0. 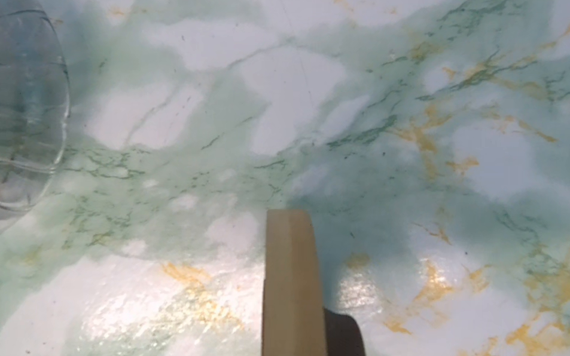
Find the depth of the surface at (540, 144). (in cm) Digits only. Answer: 15.0
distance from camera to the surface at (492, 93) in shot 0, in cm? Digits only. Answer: 14.9
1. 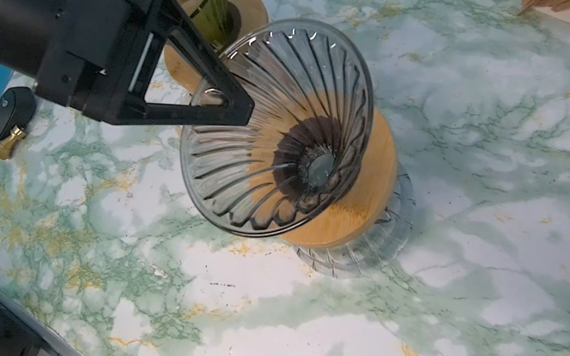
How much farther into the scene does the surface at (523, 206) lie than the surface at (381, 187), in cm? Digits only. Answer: 6.3
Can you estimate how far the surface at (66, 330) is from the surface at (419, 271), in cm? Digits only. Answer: 37.3
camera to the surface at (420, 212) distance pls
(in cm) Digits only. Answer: 32.5
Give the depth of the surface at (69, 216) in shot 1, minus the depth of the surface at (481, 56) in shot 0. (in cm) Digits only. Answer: 34.5
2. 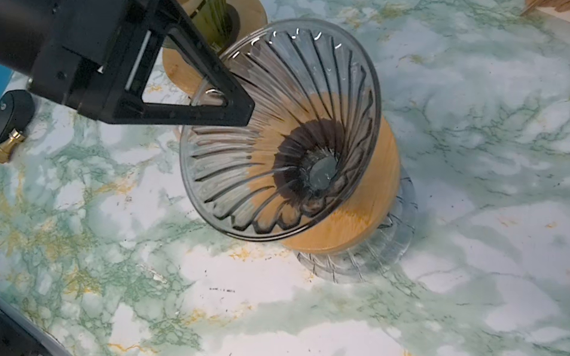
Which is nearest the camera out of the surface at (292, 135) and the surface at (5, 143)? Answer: surface at (292, 135)
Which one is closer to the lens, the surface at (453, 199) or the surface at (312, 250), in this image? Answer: surface at (312, 250)
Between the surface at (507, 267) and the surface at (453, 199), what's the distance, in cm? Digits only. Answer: 5.9
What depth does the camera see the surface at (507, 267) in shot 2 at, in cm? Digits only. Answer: 28.5
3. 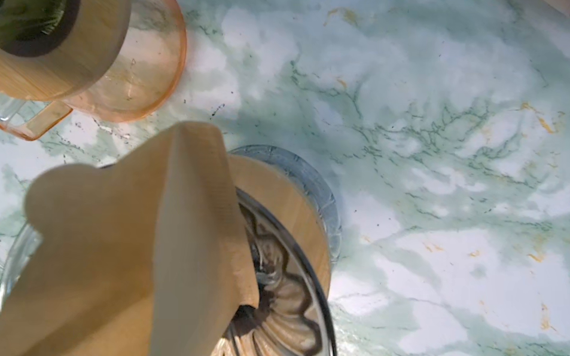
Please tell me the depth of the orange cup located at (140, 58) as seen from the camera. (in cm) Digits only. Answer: 29.0
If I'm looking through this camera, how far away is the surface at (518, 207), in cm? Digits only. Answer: 26.1
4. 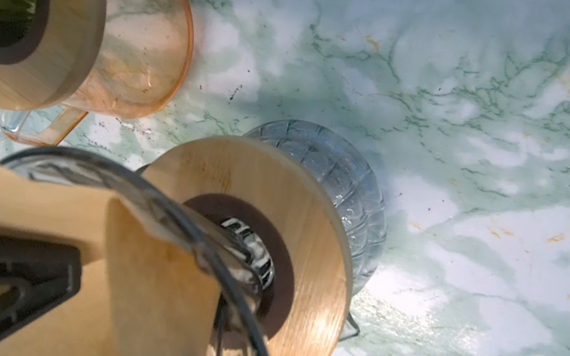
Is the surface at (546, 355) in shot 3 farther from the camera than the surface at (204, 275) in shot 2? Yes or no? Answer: no
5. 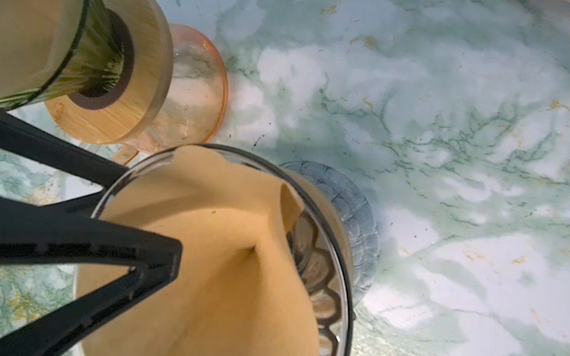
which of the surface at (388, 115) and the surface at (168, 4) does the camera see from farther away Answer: surface at (168, 4)
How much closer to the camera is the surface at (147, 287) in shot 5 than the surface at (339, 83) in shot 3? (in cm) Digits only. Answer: 13.7
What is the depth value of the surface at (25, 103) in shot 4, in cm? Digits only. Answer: 18.9
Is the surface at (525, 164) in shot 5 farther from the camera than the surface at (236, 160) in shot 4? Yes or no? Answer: yes
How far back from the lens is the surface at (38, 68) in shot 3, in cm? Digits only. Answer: 20.2
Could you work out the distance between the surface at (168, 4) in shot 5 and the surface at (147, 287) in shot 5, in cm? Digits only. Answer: 28.3
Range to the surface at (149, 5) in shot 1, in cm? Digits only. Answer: 17.1
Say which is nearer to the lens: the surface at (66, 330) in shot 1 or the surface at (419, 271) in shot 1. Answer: surface at (419, 271) in shot 1
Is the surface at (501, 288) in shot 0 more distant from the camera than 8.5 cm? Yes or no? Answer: yes
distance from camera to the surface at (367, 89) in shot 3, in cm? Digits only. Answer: 27.1
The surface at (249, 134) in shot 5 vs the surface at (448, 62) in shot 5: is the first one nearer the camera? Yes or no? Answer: no
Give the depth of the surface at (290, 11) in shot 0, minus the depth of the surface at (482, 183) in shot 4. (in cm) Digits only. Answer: -7.0
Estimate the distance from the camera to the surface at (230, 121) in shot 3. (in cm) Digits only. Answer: 29.0
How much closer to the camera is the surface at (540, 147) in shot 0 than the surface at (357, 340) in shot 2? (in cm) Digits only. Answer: 16.1
